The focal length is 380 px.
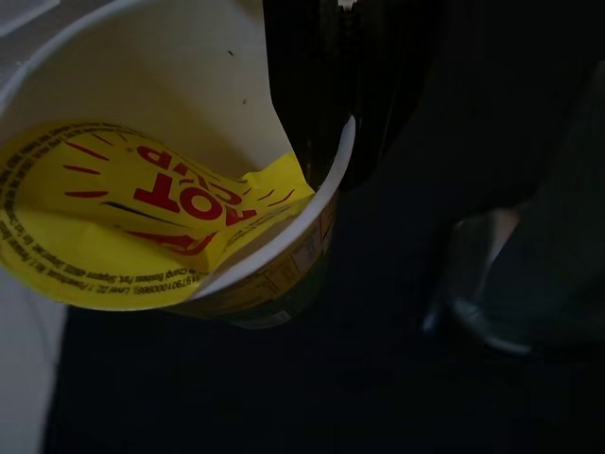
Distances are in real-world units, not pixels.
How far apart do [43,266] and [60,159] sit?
0.033 m

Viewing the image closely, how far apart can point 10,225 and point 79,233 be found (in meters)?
0.012

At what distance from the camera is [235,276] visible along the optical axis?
7.0cm

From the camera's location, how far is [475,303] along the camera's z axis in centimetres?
29.5

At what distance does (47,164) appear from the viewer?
0.282ft

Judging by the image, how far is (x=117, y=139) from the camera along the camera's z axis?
0.347ft

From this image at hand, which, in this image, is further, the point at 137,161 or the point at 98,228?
the point at 137,161

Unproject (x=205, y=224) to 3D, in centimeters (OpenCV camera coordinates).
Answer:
(-2.8, 0.1, 11.0)

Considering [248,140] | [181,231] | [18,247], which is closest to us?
[18,247]

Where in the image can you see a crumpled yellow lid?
(132, 228)

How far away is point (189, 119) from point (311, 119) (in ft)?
0.240

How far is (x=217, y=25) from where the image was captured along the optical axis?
0.368 ft

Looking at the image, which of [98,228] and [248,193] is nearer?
[98,228]

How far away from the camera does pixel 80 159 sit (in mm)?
93

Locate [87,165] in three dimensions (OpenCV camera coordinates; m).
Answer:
(-0.053, -0.014, 0.094)

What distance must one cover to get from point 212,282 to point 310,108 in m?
0.037

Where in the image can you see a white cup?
(190, 143)

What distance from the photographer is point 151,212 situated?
100mm

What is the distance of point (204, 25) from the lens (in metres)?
0.111
